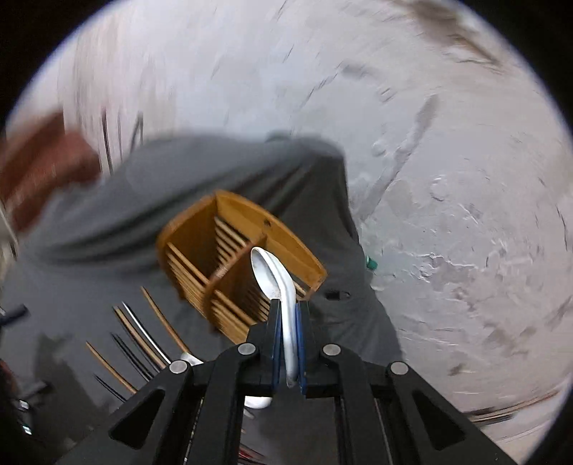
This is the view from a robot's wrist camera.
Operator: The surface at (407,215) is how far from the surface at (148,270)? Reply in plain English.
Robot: The distance is about 0.458 metres.
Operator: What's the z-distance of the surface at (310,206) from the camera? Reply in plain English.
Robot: Close to 0.267 metres.
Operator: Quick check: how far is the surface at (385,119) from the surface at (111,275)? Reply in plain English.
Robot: 0.517 metres or so.
